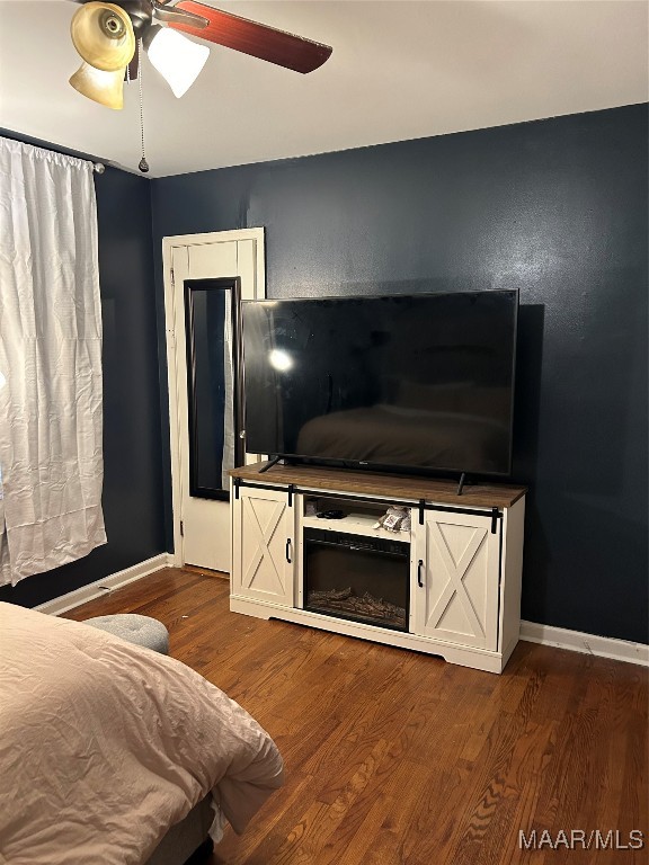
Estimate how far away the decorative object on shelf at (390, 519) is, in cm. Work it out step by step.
Edges: (373, 525), (410, 525)
Real size ≈ 18.3 cm
Size in pixels = 410 − 373 = 37 px
Focal length ≈ 630 px
Depth = focal length × real size / size in pixels = 630 × 18.3 / 37 = 311.6 cm
